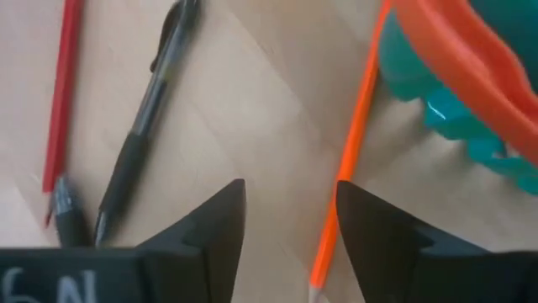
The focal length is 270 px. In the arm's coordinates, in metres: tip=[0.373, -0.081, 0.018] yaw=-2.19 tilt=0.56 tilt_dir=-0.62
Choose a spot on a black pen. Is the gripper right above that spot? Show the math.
Black pen: at (144, 134)
Going straight down, the gripper lands at: (290, 198)
Gap right in the picture ≈ -0.071 m
Gap up in the picture ≈ 0.031 m
Picture right, in the arm's axes = (cos(yaw), sin(yaw)) = (cos(-2.19), sin(-2.19)) = (-0.580, -0.814)
Picture up, in the arm's axes = (-sin(yaw), cos(yaw)) = (0.814, -0.580)
Move = gap right × picture right + gap up × picture up = -0.071 × (-0.580, -0.814) + 0.031 × (0.814, -0.580) = (0.066, 0.040) m
Target = tip + move = (0.373, -0.081) + (0.066, 0.040) = (0.439, -0.041) m
Distance to move = √(0.066² + 0.040²) = 0.077 m
Lined up (within 0.02 m)? 0.077 ≥ 0.02, so no
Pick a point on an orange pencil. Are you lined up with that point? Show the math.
Orange pencil: at (353, 144)
Going straight down, the gripper lands at: (290, 198)
Gap right in the picture ≈ 0.032 m
Gap up in the picture ≈ 0.026 m
Picture right, in the arm's axes = (cos(yaw), sin(yaw)) = (cos(-2.19), sin(-2.19)) = (-0.580, -0.814)
Picture up, in the arm's axes = (-sin(yaw), cos(yaw)) = (0.814, -0.580)
Move = gap right × picture right + gap up × picture up = 0.032 × (-0.580, -0.814) + 0.026 × (0.814, -0.580) = (0.003, -0.041) m
Target = tip + move = (0.373, -0.081) + (0.003, -0.041) = (0.376, -0.122) m
Distance to move = √(0.003² + (-0.041)²) = 0.041 m
Lined up (within 0.02 m)? 0.041 ≥ 0.02, so no
